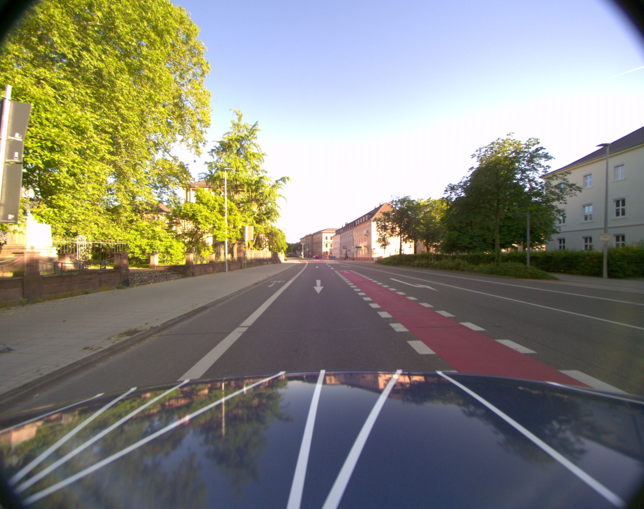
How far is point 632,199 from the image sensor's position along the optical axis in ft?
81.7

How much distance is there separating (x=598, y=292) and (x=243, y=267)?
2420 cm

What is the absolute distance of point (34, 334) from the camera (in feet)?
14.8

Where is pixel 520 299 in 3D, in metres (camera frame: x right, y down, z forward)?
(7.04, 1.50, 8.07)

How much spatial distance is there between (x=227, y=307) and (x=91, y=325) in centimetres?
312

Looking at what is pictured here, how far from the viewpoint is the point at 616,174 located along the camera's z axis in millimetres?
26346

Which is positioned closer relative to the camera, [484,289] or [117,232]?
[484,289]

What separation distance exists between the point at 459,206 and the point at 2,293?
22833 mm

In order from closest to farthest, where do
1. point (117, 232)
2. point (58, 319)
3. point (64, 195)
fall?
point (58, 319) < point (64, 195) < point (117, 232)

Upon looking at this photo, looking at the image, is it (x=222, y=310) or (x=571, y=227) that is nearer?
(x=222, y=310)

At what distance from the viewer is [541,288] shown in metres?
11.0

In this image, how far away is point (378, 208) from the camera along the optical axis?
7022 centimetres

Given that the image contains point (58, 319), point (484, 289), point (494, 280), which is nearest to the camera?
point (58, 319)

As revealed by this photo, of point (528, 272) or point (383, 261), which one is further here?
point (383, 261)

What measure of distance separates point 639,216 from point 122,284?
4515 centimetres

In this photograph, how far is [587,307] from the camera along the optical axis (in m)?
6.81

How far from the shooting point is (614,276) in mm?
14231

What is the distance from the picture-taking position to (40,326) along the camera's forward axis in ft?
16.5

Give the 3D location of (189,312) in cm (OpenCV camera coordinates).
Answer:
(-380, 156, 641)

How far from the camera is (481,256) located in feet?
82.3

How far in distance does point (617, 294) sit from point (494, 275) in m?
7.01

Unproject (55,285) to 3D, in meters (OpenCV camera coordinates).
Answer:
(-8.32, 0.88, 7.02)

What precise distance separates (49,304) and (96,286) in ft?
4.91
